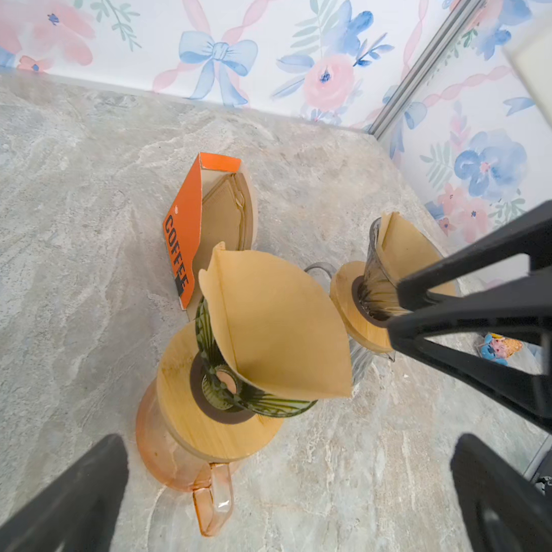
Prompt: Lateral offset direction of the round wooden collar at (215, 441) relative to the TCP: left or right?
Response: Left

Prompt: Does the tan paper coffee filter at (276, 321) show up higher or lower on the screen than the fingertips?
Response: Higher

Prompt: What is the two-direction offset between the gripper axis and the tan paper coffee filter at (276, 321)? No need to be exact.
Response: 1 centimetre to the left and 4 centimetres down

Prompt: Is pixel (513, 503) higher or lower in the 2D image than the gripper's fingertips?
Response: Lower

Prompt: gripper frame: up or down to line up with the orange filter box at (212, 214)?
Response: Down

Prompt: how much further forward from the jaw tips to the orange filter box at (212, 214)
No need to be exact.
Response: Roughly 31 centimetres

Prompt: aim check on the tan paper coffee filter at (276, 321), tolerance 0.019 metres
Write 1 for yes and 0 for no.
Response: 0

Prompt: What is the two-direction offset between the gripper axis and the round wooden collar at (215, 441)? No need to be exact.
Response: 5 centimetres to the left, then 12 centimetres down

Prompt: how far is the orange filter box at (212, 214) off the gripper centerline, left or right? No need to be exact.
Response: 9 centimetres to the left

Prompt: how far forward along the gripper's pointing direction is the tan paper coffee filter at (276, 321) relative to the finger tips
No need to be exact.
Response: Roughly 11 centimetres

